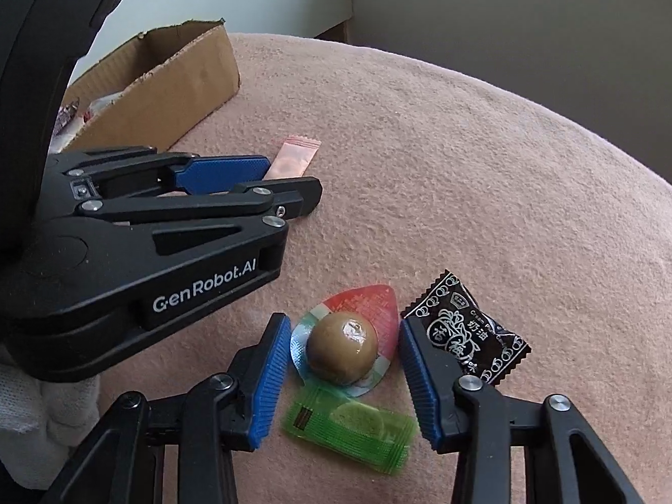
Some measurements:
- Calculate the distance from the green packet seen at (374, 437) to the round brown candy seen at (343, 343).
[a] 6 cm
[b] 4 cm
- [b] 4 cm
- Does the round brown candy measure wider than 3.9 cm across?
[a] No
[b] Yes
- [a] No
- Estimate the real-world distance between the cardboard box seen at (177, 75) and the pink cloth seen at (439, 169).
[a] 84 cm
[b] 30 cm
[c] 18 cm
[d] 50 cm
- [c] 18 cm
